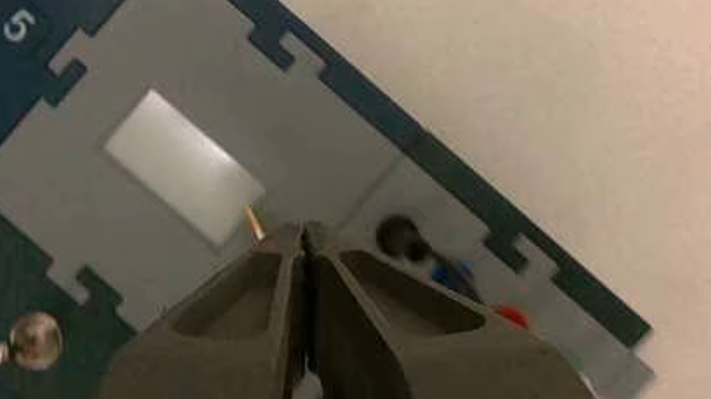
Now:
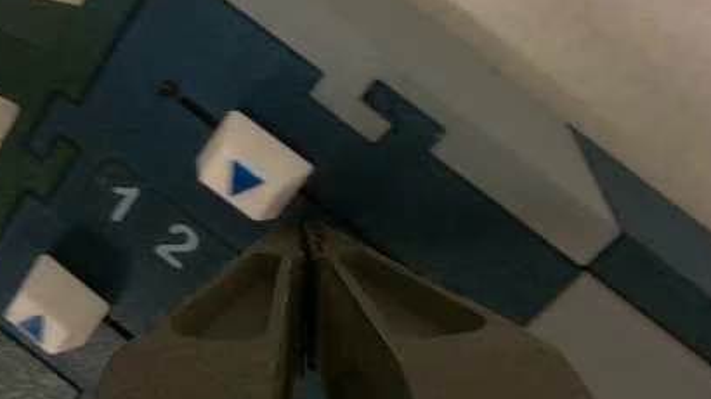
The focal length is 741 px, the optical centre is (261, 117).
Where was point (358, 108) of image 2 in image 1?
out of view
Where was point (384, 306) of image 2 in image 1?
on the gripper
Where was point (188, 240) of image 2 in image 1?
out of view
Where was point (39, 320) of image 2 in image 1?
out of view
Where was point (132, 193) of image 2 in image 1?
out of view
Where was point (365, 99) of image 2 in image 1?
out of view
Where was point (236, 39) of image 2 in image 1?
out of view
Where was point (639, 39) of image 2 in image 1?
out of view
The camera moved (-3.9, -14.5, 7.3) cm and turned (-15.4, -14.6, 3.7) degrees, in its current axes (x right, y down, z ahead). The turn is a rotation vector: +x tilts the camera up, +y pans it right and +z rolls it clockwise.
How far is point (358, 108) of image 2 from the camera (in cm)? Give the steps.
Match in image 1: out of view, so can't triangulate
Depth ~ 14.3 cm
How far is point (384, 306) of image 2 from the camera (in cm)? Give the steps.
Match in image 1: it moves with the camera, so can't triangulate
Depth ~ 9.8 cm
